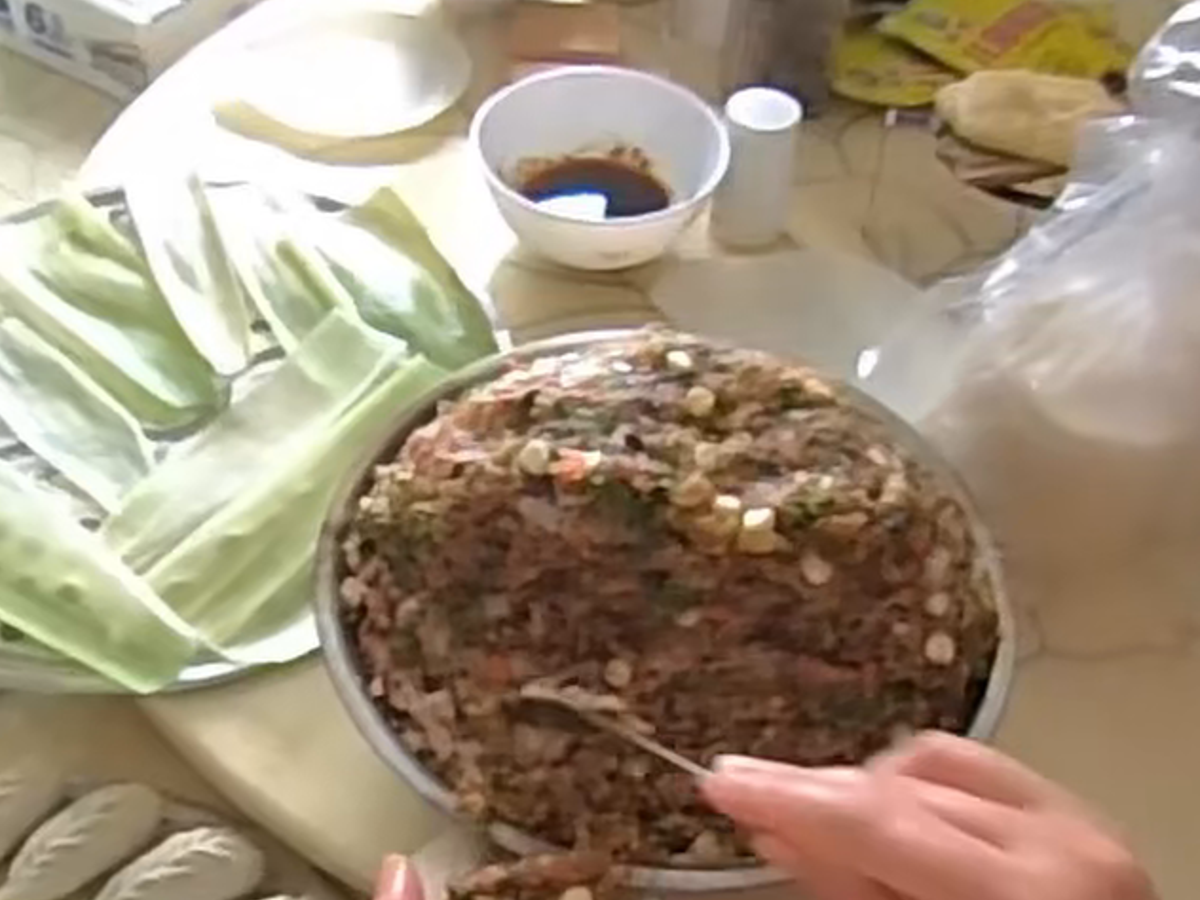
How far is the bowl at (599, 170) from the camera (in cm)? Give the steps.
Opposite edges: (473, 158), (728, 158)
Actual span: about 11.3 cm
Span in the image = 728 - 473 = 255 px
Focal length: about 1470 px
Depth = focal length * actual span / span in the image = 1470 * 11.3 / 255 = 65.1 cm
